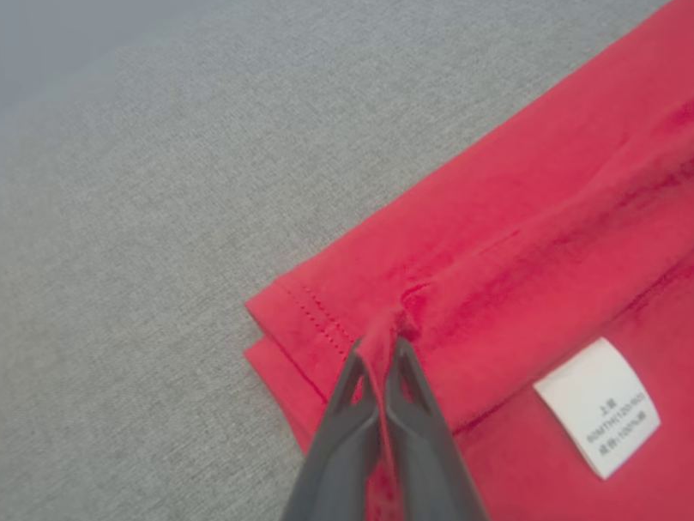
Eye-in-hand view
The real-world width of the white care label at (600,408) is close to 2.6 centimetres.
